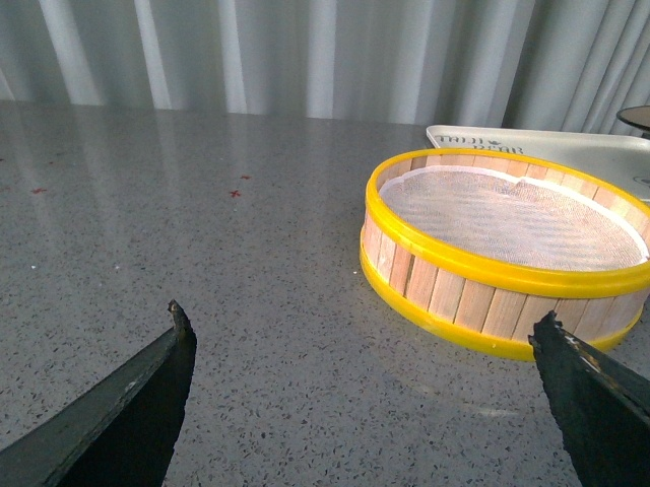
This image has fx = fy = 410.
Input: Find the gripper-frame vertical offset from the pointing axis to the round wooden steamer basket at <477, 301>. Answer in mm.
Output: Down 82 mm.
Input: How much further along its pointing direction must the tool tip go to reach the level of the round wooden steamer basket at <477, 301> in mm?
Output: 121 mm.
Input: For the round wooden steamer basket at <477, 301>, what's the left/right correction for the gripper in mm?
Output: Right 85 mm.
